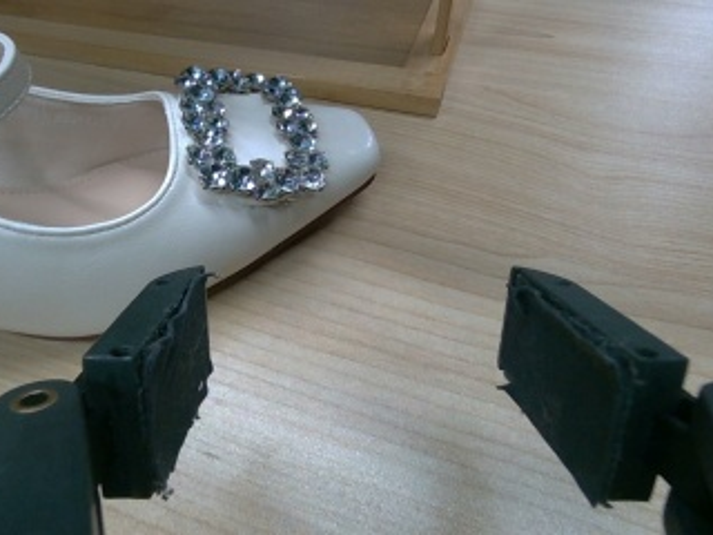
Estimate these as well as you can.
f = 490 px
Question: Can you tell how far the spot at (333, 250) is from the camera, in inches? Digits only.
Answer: 6.6

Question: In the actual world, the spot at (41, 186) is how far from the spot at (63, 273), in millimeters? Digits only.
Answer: 52

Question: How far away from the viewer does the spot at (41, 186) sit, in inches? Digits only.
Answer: 6.0

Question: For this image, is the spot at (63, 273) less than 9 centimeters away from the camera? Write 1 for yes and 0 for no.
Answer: 0

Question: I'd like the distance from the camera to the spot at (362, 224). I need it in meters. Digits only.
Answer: 0.175

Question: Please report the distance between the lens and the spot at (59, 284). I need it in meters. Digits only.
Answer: 0.121

